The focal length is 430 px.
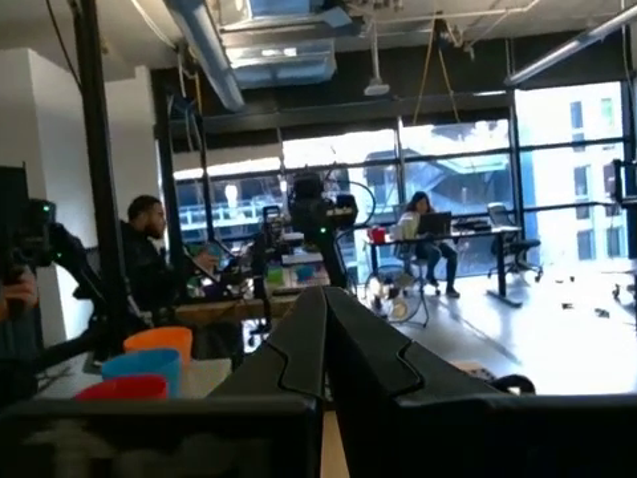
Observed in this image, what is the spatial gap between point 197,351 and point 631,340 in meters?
3.259

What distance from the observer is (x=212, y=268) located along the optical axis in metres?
2.046

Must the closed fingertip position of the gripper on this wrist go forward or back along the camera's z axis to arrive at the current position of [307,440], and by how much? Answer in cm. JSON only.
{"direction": "back", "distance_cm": 7.5}

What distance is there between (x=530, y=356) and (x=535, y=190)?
2404 mm

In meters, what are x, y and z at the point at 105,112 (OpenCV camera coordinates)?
(-0.442, -0.263, 0.865)

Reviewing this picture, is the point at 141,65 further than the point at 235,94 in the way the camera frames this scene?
Yes

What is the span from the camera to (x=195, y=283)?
2.047 meters

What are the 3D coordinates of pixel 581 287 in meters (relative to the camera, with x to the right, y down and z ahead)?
(2.835, 0.522, 4.832)

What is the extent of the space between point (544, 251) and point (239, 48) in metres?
3.936

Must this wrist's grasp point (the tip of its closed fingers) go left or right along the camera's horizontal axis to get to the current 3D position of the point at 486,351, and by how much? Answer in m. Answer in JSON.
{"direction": "right", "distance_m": 1.284}

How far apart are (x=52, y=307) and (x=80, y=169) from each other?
4.418 ft

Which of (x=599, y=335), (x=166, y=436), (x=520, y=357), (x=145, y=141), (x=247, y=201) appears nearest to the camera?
(x=166, y=436)

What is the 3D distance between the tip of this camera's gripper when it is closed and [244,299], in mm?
1847

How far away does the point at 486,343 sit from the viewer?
360.5cm

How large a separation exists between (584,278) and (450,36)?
3055mm

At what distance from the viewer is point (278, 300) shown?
6.245 ft

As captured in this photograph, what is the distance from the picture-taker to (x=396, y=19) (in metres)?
3.812

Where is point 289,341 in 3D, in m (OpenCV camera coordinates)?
(-0.005, 0.018, 0.076)

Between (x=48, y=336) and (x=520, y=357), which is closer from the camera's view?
(x=520, y=357)

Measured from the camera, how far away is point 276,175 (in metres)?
4.867

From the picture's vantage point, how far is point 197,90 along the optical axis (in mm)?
4698

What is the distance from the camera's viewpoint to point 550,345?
3436 mm

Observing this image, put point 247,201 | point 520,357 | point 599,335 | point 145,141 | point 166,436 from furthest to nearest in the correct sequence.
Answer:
point 247,201 > point 145,141 > point 599,335 > point 520,357 > point 166,436

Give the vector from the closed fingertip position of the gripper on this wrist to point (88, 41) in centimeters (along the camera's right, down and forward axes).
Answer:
(-48.1, -42.7, 75.1)

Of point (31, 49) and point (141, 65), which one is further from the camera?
point (141, 65)

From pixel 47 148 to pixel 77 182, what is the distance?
46.4 centimetres

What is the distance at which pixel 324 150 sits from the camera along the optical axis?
4905 millimetres
